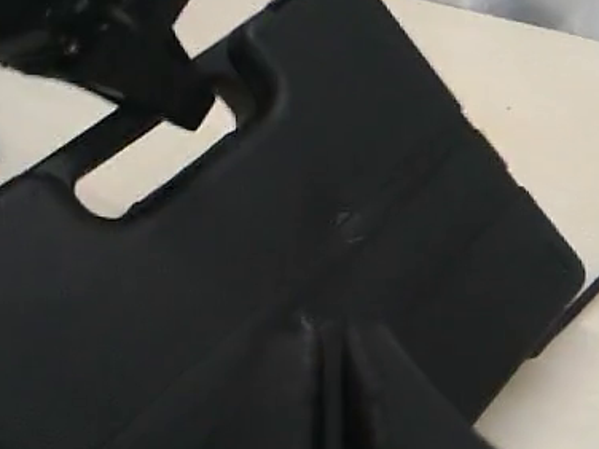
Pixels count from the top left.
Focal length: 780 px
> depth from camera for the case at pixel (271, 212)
328 mm
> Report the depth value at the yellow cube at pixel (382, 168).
yellow cube not visible
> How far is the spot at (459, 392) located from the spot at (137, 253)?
163 mm
